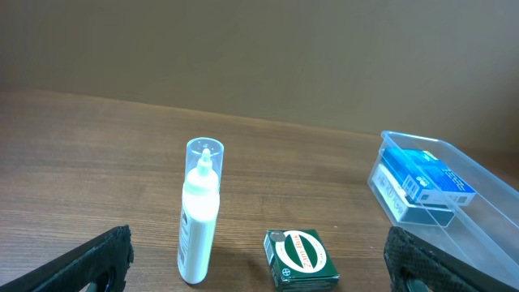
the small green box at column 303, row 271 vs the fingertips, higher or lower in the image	lower
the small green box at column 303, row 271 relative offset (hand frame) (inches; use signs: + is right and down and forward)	(1.7, 6.0, 4.3)
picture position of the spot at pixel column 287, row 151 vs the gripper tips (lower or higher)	higher
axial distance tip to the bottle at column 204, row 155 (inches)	4.0
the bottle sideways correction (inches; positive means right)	-1.6
